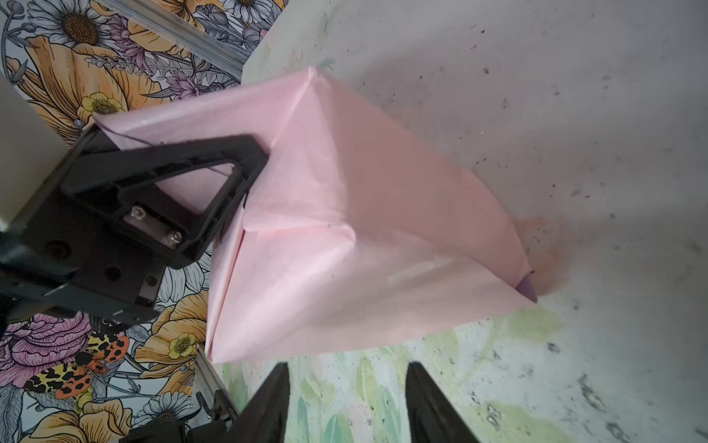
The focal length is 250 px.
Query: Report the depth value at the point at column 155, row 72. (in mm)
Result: 593 mm
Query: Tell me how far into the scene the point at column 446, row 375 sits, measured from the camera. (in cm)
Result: 17.3 cm
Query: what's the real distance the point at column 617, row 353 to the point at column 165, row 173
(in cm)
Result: 22.2 cm
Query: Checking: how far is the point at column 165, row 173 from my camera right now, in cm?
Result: 11.0 cm
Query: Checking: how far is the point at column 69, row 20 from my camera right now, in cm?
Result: 50.3 cm
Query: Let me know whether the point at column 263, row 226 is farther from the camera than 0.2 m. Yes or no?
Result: no
